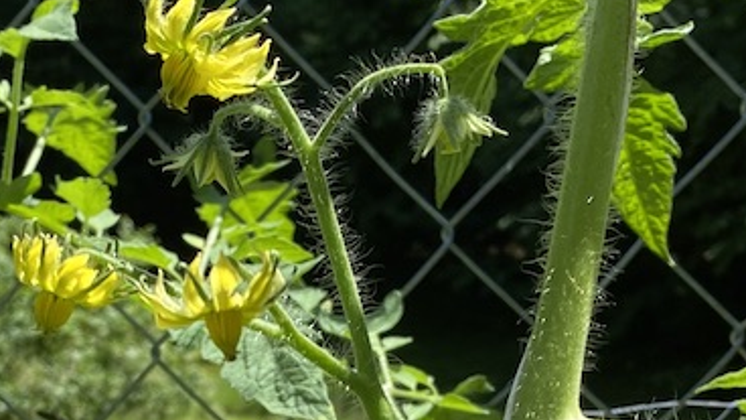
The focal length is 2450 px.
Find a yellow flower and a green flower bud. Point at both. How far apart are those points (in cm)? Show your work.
Yellow flower: at (215, 299), depth ~ 48.8 cm
Green flower bud: at (451, 126), depth ~ 51.0 cm
Gap across the image ~ 6.1 cm
Depth gap = 51.0 - 48.8 = 2.2 cm
Straight-line distance = sqrt(gap across the image**2 + depth gap**2) = sqrt(6.1**2 + 2.2**2) = 6.5 cm
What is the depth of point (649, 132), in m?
0.53
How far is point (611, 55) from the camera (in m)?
0.47
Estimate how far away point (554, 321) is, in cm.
47.7
